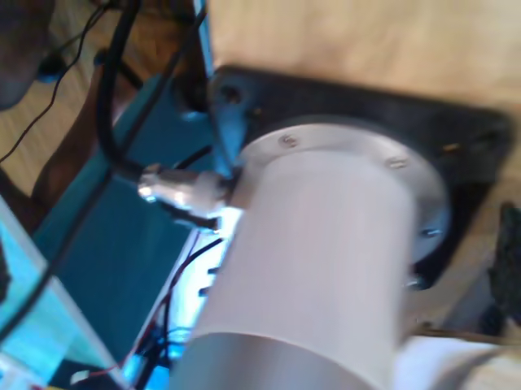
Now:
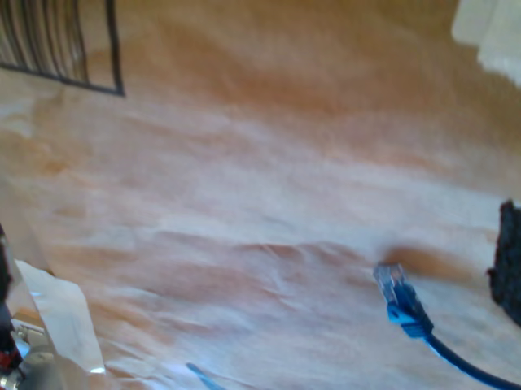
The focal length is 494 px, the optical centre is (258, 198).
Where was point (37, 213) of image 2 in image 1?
out of view
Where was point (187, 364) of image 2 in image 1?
out of view
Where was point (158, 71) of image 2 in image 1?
out of view
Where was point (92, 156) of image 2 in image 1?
out of view
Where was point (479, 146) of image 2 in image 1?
out of view
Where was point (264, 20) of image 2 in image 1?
out of view
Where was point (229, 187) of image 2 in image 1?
out of view
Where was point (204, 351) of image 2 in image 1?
out of view
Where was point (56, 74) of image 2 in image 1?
out of view
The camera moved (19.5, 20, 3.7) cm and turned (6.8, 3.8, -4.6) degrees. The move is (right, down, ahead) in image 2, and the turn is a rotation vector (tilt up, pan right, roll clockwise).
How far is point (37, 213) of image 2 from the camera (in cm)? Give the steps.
Same point in image 1: out of view, so can't triangulate
Depth ≈ 27.5 cm
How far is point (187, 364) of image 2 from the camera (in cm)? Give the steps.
Same point in image 1: out of view, so can't triangulate
Depth ≈ 34.8 cm
